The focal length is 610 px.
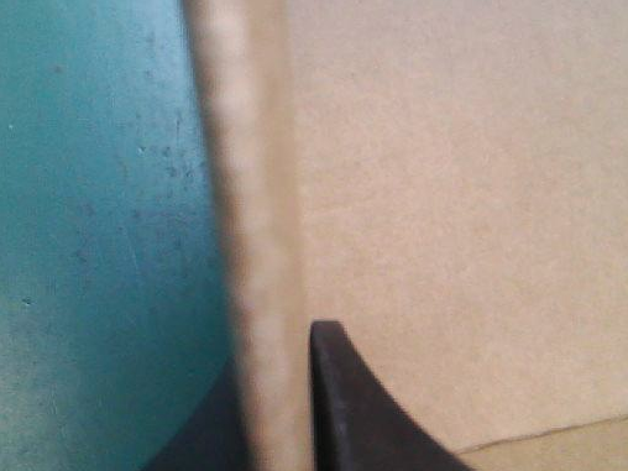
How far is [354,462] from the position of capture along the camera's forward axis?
0.237 feet

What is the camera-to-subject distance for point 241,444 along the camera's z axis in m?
0.077

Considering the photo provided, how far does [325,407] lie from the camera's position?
88 mm

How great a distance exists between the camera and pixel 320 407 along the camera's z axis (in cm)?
9.2

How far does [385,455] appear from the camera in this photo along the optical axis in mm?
74

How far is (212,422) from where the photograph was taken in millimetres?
82

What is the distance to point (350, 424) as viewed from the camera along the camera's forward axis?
8.1 cm
